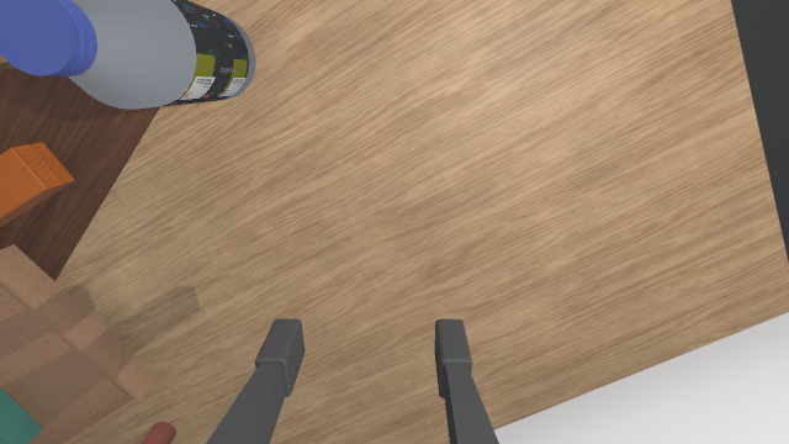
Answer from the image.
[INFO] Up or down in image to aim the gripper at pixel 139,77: up
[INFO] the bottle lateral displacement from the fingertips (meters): left 0.109
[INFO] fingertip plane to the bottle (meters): 0.091
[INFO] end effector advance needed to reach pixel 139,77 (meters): 0.097
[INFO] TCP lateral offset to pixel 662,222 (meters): right 0.236
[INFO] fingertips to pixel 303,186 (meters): 0.232
